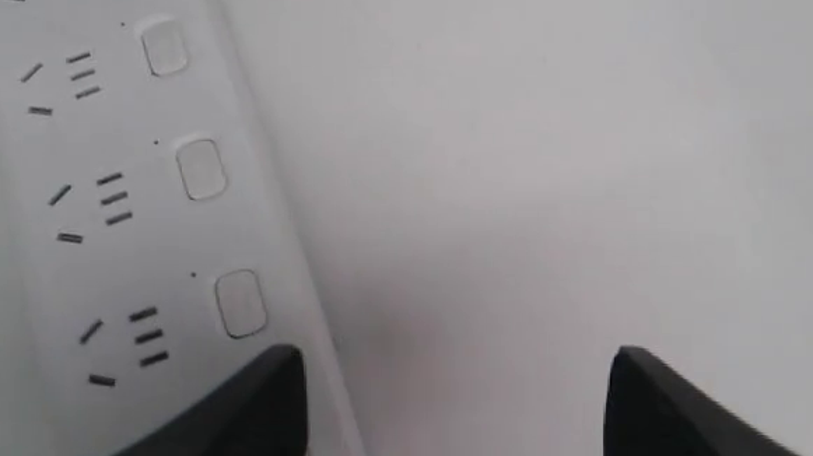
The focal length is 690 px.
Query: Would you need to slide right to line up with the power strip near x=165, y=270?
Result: No
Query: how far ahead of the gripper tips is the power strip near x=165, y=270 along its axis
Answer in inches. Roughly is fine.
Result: About 3 in.
